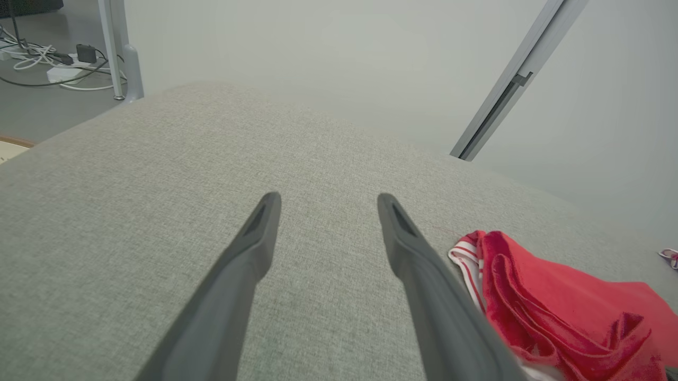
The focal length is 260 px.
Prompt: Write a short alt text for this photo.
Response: A two-fingered gripper is held over a grey fabric surface with a crumpled piece of cloth lying to the right.

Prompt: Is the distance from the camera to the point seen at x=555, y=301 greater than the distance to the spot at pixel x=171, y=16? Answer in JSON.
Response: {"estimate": false}

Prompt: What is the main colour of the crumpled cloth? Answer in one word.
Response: Red

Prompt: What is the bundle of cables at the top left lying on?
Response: The grey floor

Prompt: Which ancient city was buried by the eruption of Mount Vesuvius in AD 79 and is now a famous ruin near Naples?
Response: Pompeii

